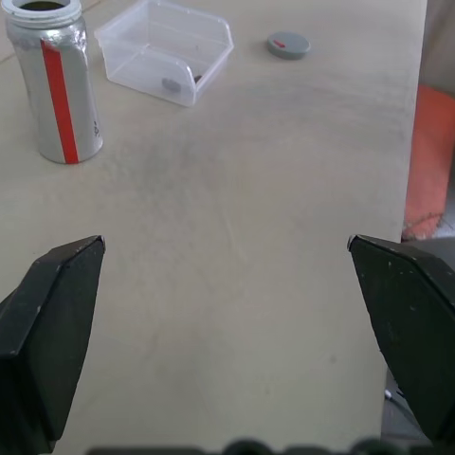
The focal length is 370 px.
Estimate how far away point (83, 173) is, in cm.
27.6
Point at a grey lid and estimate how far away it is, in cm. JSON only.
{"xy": [289, 46], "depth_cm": 42.2}
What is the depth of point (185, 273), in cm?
23.0
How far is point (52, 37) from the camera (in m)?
0.22
